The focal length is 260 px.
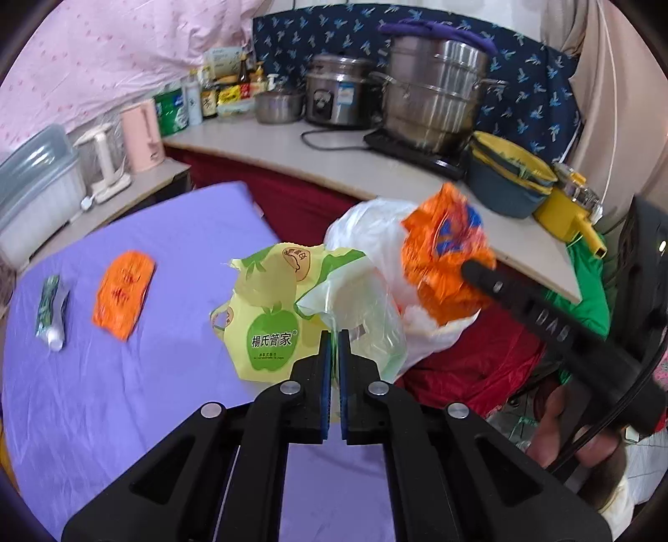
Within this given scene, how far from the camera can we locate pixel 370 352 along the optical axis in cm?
14.3

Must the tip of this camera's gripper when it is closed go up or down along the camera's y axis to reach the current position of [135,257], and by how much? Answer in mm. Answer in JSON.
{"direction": "up", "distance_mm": 56}

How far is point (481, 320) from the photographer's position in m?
0.62

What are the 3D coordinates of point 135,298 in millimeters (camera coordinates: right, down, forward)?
(-289, 41, 288)

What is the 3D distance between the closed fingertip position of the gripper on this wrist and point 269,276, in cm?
6.0

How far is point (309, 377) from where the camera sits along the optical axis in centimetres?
8.7

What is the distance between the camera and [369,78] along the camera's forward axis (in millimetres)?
655

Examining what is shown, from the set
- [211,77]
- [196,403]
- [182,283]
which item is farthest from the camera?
[211,77]

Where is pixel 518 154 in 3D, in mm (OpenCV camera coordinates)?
(503, -319, 518)

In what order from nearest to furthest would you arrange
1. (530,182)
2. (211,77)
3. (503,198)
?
1. (530,182)
2. (503,198)
3. (211,77)

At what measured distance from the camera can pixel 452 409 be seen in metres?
0.06

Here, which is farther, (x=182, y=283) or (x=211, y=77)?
(x=211, y=77)

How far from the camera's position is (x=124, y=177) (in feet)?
1.87

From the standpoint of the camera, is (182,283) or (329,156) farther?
(329,156)

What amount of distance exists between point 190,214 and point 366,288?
0.45 meters

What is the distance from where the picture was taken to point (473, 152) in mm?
481

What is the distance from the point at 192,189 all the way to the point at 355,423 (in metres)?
0.86

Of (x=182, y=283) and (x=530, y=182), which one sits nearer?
(x=182, y=283)

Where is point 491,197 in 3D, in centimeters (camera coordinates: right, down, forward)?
(35.3, -16.5, 48.5)

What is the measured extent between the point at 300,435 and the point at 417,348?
289mm

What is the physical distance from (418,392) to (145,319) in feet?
2.79

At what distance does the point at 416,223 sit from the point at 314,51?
1.07 m

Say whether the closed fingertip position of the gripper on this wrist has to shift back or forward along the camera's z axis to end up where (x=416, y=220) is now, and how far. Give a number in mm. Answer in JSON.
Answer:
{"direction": "forward", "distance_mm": 122}

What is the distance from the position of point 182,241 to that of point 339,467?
417 mm

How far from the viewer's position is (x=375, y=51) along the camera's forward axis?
2.300 feet

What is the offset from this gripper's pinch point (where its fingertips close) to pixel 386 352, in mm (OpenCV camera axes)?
(31, 15, 17)

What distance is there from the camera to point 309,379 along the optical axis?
86mm
